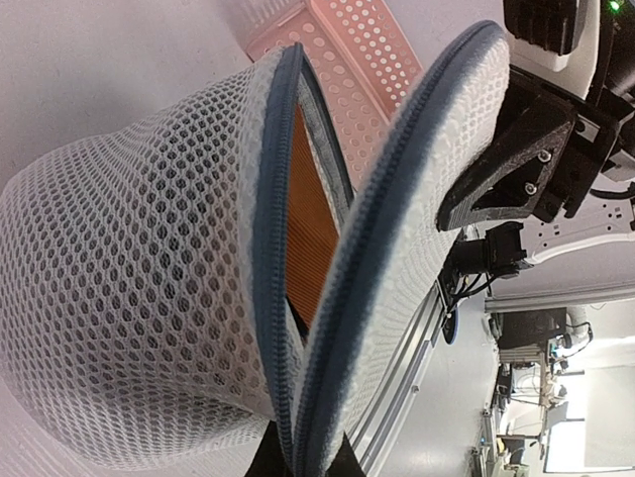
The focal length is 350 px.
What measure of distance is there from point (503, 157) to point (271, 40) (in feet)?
0.74

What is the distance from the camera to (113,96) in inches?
7.13

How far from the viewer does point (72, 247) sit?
90mm

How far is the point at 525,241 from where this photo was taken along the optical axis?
481 mm

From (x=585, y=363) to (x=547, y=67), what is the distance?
4.25m

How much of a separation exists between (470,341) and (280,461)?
72.4 cm

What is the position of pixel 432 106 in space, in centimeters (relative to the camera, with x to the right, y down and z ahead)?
(2.4, -2.7, 6.4)

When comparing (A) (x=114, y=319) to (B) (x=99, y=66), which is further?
(B) (x=99, y=66)

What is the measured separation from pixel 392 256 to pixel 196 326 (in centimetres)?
5.4

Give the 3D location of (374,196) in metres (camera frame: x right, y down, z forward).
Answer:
(0.010, -0.007, 0.061)

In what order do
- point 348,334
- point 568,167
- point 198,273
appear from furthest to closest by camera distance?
point 568,167 > point 198,273 > point 348,334

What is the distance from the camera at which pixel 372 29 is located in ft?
1.31

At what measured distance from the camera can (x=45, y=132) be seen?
0.478ft

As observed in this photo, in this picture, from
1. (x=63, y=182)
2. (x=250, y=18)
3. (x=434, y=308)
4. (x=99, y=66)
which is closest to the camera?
(x=63, y=182)

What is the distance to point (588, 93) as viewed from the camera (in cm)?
13.2

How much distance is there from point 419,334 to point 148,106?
42.7cm

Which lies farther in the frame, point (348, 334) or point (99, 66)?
point (99, 66)

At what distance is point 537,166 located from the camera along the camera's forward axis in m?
0.15

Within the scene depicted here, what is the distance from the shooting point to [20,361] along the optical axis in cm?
9.1

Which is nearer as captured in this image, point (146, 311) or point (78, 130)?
point (146, 311)

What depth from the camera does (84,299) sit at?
0.09 m

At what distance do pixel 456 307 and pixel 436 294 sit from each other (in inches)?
3.71

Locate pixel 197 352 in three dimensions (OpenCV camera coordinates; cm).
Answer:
(-3.2, 3.0, 8.5)
